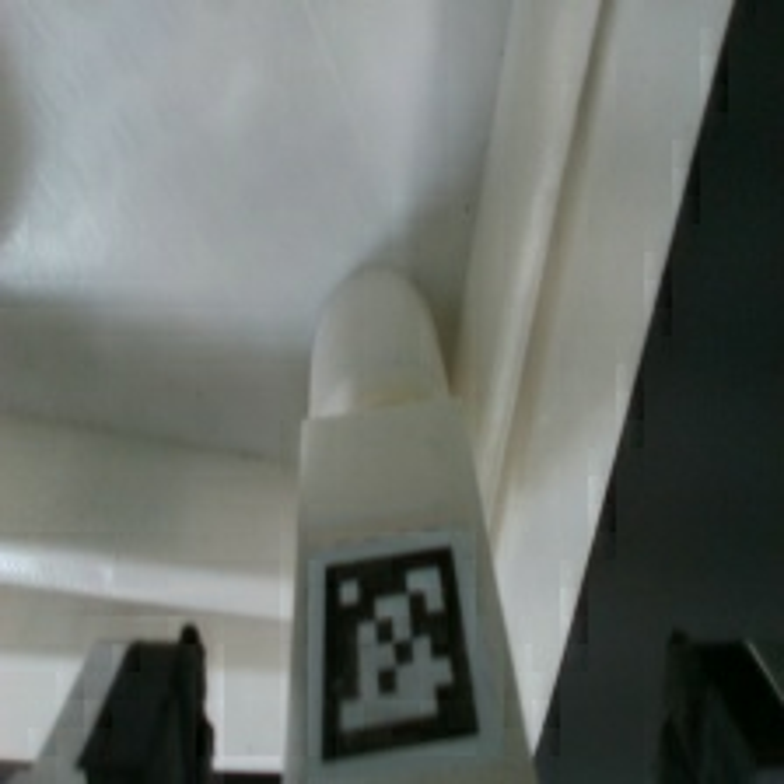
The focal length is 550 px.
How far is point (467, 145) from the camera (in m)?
0.13
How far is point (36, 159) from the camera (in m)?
0.12
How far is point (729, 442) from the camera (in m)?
0.17
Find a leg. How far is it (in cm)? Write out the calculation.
Position in the image: (393, 526)
Edges: (299, 526), (481, 526)
Size in pixels = 481 − 299 = 182 px
Real size ≈ 3.1 cm
Distance = focal length × real size ÷ size in pixels = 550 × 3.1 ÷ 182 = 9.4 cm
